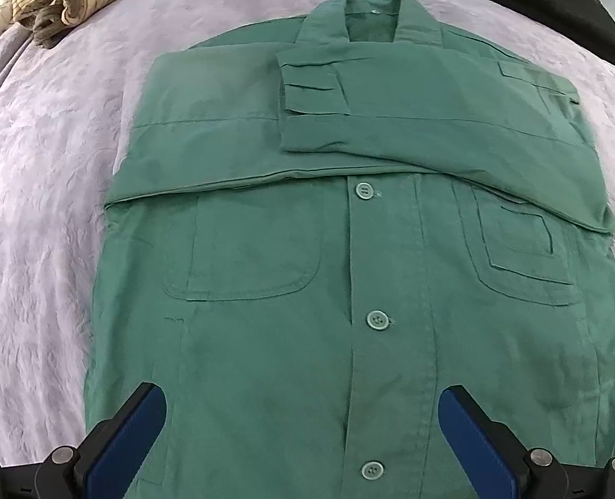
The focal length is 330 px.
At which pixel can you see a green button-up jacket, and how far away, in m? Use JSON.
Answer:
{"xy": [350, 259], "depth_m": 0.240}

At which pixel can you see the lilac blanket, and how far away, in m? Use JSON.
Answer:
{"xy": [31, 194], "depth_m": 0.313}

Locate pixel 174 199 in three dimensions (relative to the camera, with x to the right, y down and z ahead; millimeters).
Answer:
(-116, -46, 271)

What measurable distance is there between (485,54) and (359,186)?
25.9cm

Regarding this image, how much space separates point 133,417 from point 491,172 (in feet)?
1.027

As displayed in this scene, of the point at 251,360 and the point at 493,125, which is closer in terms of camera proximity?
the point at 251,360

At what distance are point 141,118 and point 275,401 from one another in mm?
314

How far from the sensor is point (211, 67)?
319 millimetres

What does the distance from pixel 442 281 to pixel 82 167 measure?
0.391 meters

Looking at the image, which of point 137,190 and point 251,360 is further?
point 137,190

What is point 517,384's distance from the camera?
0.641 feet

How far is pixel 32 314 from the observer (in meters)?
0.256

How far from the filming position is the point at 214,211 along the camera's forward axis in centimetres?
26.3

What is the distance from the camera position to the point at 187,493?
0.594 ft

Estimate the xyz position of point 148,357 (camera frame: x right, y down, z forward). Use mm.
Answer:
(-123, 80, 220)

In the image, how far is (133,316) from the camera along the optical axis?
0.765 ft

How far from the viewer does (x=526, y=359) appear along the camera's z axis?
202 mm

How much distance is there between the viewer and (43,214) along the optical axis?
298 millimetres

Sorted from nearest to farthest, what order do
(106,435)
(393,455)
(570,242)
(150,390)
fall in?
(106,435), (150,390), (393,455), (570,242)
